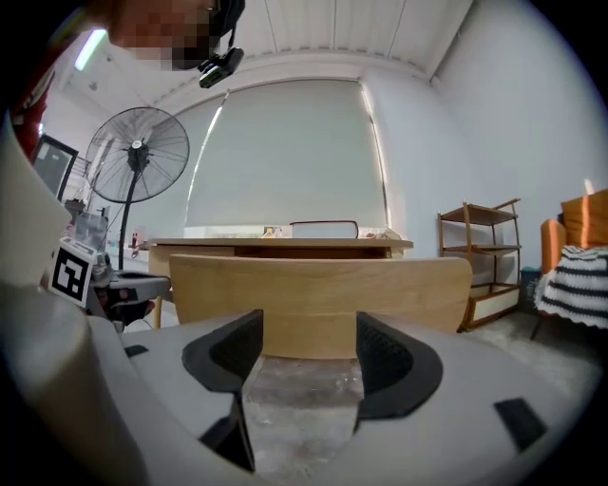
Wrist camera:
Operator: I'm wondering how far the spot at (323, 114) is from the spot at (247, 171).
A. 46.6 cm
B. 93.4 cm
C. 187.2 cm
D. 375.1 cm
Robot: B
Operator: Please tell me the depth of the spot at (273, 158) as seen from the camera.
A. 207.8 cm
B. 389.9 cm
C. 110.8 cm
Robot: C
Operator: What is the distance between the camera and the spot at (368, 138)?
A. 226.3 cm
B. 108.7 cm
Robot: B
Operator: Checking: how far is the spot at (388, 214) from my camera right now?
A. 166.2 cm
B. 273.5 cm
C. 101.0 cm
D. 450.1 cm
Robot: C
Operator: Which is the far one, the spot at (323, 114) or the spot at (420, 150)?
A. the spot at (420, 150)
B. the spot at (323, 114)
Robot: B
Operator: Distance from camera to the spot at (383, 210): does it exceed 50 cm?
A. No
B. Yes
Robot: B
Operator: Give the depth of the spot at (247, 171) relative to the camera.
A. 177.8 cm
B. 111.1 cm
C. 69.4 cm
Robot: B
